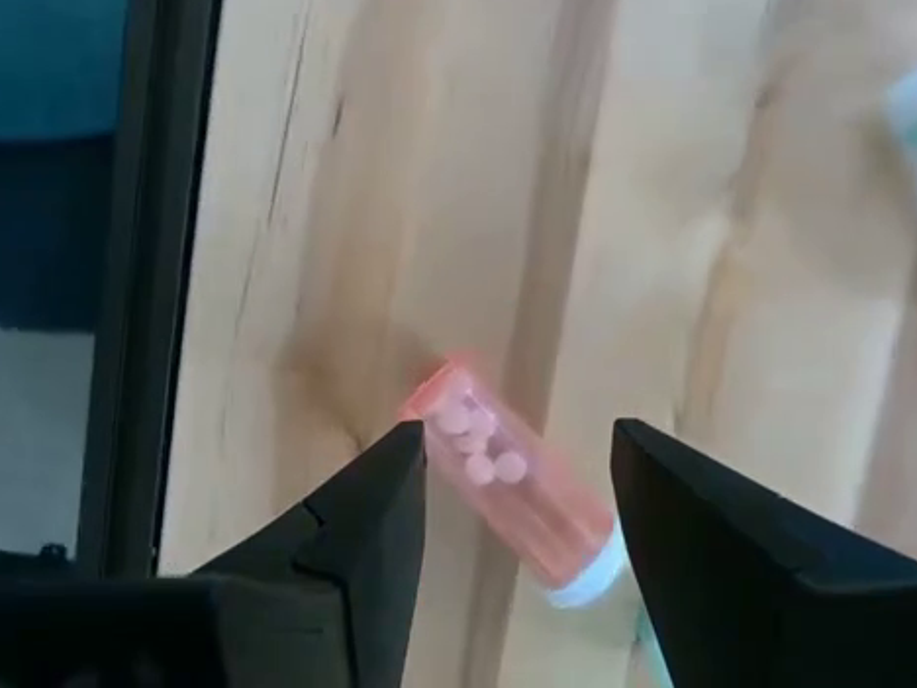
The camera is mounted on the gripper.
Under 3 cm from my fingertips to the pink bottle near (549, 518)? no
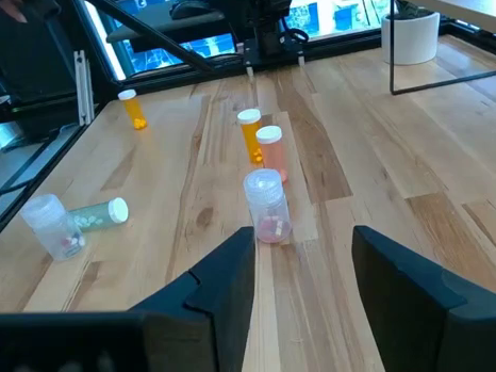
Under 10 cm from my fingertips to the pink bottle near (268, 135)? no
